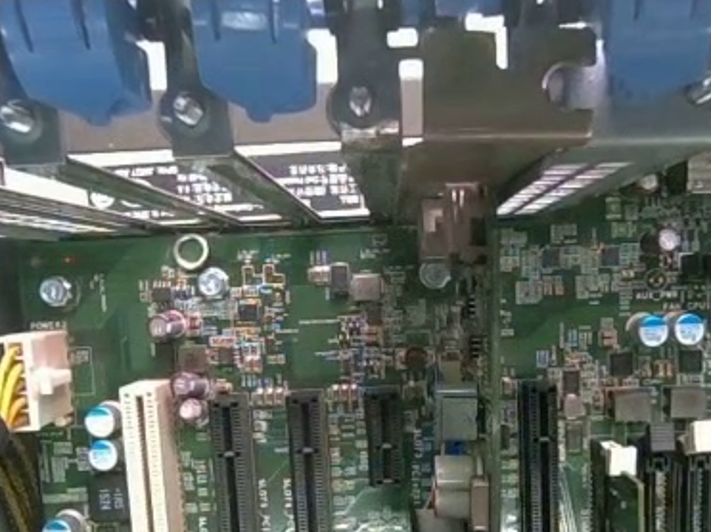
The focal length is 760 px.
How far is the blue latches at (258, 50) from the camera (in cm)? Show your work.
Actual size ≈ 1.2 cm
Edges: (198, 59), (308, 43)
Apparent size = √((308 − 198)² + (59 − 43)²) = 111 px
Distance from the camera = focal length × actual size ÷ apparent size = 760 × 1.2 ÷ 111 = 8.2 cm
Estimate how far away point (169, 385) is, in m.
0.197
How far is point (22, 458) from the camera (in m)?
0.200
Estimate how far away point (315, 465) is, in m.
0.205
